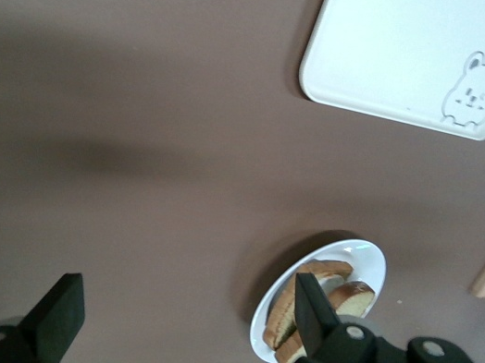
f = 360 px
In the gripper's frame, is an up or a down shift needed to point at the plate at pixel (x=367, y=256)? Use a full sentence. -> In the gripper frame, pointing straight at the plate at pixel (x=367, y=256) requires the gripper to move down.
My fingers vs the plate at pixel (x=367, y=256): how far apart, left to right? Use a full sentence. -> The arm's lateral step to align the jaws with the plate at pixel (x=367, y=256) is 22.5 centimetres right.
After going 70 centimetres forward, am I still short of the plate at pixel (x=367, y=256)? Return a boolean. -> False
